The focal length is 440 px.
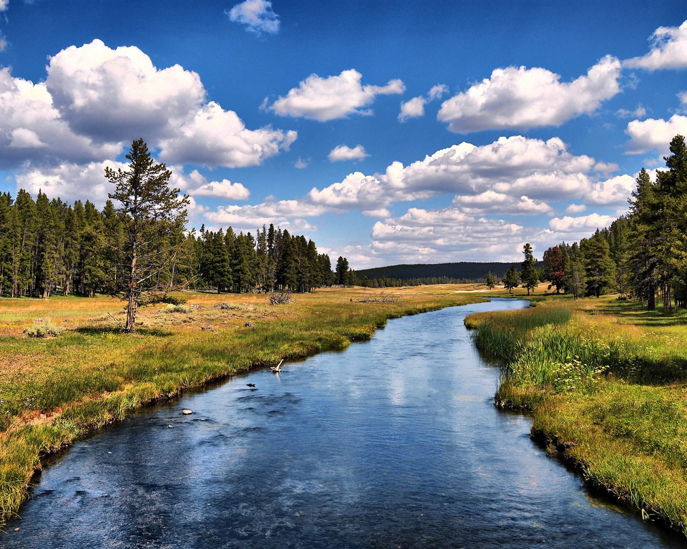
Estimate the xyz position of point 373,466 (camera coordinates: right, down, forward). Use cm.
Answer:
(90, 568, 1298)

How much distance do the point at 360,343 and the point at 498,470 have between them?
88.3 ft

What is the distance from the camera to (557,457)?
535 inches

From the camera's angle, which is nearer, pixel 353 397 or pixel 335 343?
pixel 353 397

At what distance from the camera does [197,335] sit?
34031 mm

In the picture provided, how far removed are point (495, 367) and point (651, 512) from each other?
17.9 metres

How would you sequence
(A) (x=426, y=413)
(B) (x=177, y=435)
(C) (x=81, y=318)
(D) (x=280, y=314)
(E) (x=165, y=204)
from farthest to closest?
(D) (x=280, y=314), (C) (x=81, y=318), (E) (x=165, y=204), (A) (x=426, y=413), (B) (x=177, y=435)

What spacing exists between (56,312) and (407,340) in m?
41.3

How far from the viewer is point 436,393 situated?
2134cm

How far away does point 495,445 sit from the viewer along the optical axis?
48.0 feet

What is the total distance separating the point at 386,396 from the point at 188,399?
30.6 feet

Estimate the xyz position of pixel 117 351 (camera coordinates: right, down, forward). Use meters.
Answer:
(-12.91, 4.42, 25.00)

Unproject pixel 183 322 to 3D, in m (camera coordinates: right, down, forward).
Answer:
(-15.11, 4.55, 41.47)

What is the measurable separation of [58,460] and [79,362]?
388 inches

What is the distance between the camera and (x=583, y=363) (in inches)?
846

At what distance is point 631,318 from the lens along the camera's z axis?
4159 centimetres

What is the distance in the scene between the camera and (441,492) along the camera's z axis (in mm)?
11297

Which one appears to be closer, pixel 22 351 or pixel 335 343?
pixel 22 351

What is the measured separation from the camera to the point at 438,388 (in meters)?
22.4

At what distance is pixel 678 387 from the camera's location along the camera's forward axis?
664 inches

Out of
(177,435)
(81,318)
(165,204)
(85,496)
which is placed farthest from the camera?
(81,318)

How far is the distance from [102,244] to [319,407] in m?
22.4

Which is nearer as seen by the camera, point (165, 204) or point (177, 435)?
point (177, 435)
